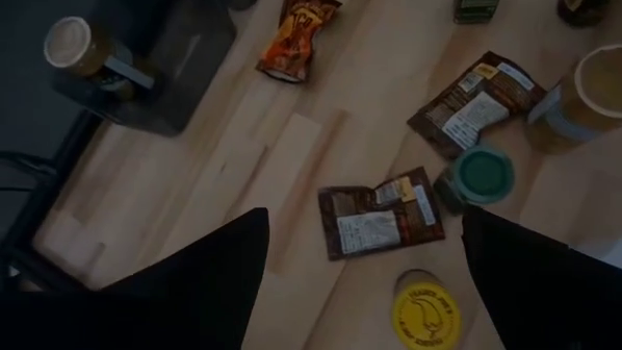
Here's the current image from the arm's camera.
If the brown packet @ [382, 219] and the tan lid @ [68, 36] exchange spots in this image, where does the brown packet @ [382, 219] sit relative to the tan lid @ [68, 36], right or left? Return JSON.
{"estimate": "left"}

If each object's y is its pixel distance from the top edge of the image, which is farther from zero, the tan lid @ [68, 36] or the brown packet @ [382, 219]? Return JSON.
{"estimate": "the brown packet"}

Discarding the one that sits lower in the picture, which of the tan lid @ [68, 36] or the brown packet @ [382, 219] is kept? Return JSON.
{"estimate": "the tan lid"}

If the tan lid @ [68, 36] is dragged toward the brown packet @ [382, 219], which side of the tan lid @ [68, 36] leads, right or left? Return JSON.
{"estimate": "right"}

